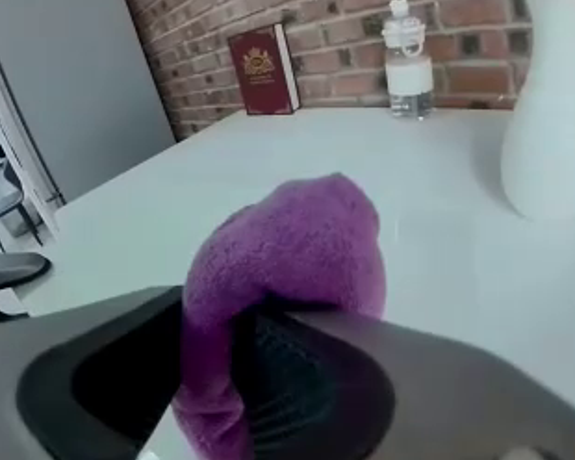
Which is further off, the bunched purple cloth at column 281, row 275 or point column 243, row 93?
Point column 243, row 93.
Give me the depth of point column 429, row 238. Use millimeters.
It's roughly 277 millimeters from the lens.
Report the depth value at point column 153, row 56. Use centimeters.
Close to 86.2 centimeters.
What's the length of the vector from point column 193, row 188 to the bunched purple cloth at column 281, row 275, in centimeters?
roughly 40.0 centimeters
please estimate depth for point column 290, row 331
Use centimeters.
Approximately 8.3 centimeters.
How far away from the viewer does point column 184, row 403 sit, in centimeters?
Approximately 11.6 centimeters.
